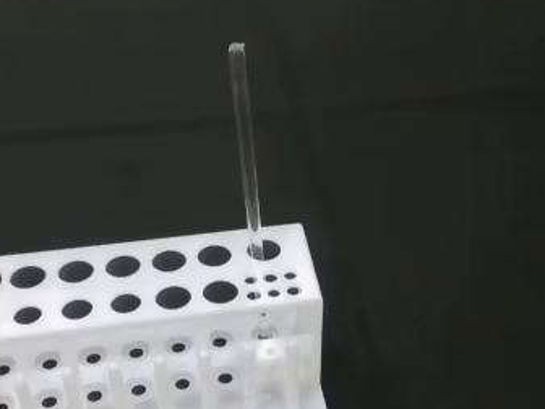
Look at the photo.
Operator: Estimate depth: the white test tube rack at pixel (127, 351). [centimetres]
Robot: 59.6 centimetres
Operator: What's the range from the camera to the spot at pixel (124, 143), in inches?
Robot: 33.8 inches
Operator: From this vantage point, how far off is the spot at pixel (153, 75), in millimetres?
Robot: 938 millimetres
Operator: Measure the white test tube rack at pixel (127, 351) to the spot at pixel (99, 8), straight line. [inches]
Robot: 20.7 inches
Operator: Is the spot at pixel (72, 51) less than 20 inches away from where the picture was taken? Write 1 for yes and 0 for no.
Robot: 0
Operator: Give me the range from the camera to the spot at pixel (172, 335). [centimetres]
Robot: 59.0 centimetres
